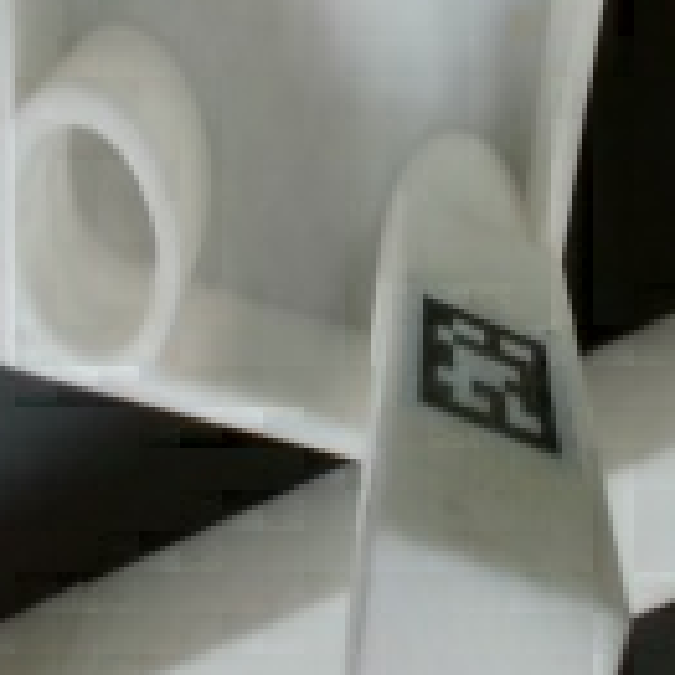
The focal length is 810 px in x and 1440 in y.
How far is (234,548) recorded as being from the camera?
19.0 cm

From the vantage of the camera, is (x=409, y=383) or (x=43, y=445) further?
(x=43, y=445)

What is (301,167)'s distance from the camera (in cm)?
17.3

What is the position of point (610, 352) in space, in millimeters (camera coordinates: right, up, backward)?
(60, -2, -175)

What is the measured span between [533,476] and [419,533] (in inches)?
0.76

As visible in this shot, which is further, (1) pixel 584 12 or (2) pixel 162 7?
(2) pixel 162 7

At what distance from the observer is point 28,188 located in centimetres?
15.6

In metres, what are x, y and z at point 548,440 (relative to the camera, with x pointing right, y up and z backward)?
(0.029, -0.008, -0.109)

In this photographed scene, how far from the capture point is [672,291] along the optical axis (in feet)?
0.565

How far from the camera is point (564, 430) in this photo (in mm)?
111

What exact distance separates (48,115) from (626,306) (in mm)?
117

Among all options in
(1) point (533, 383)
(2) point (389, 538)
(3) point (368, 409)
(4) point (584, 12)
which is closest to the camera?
(2) point (389, 538)

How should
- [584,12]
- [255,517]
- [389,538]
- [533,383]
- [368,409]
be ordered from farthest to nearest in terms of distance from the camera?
[255,517], [368,409], [584,12], [533,383], [389,538]

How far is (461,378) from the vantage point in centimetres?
11.4

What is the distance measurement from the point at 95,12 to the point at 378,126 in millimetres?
57

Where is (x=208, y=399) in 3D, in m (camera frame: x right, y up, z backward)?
(-0.024, -0.007, -0.160)

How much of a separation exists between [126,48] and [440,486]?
0.302ft

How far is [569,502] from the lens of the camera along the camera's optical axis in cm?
10.1

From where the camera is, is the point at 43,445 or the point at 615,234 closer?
the point at 615,234

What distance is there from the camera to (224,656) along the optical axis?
6.77 inches

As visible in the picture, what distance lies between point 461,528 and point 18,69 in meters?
0.096

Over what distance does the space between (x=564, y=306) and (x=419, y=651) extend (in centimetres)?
5.3

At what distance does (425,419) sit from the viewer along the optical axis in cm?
10.5
